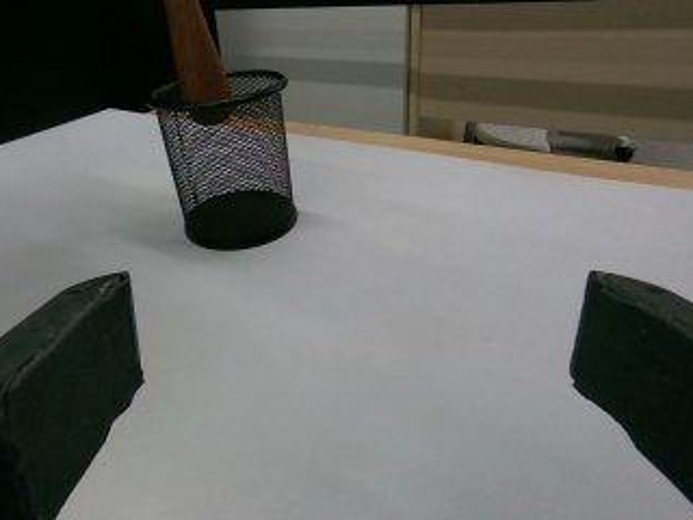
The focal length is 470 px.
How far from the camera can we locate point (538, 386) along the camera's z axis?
0.684 feet

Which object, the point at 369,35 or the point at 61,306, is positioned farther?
the point at 369,35

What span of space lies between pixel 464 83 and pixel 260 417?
1.42 m

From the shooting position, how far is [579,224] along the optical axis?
0.32 m

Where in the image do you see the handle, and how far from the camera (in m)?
(195, 55), 0.272 m

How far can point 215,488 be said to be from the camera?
171 mm

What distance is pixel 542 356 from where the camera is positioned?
8.78 inches

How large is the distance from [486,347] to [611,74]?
1283 millimetres

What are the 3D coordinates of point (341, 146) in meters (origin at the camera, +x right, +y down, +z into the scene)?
(-0.006, -0.114, 0.475)

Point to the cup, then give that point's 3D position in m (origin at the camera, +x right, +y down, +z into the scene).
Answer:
(228, 163), at (-0.074, -0.060, 0.291)

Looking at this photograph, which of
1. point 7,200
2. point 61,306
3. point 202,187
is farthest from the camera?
point 7,200

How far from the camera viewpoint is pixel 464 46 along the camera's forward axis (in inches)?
53.82

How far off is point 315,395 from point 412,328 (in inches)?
2.53

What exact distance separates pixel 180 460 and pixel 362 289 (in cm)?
13.3

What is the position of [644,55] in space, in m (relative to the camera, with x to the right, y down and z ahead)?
(0.716, -0.495, 1.182)

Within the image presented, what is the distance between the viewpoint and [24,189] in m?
0.42

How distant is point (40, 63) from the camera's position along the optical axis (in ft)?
3.36

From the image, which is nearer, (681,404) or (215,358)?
(681,404)

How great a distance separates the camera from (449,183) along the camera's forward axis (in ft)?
1.28
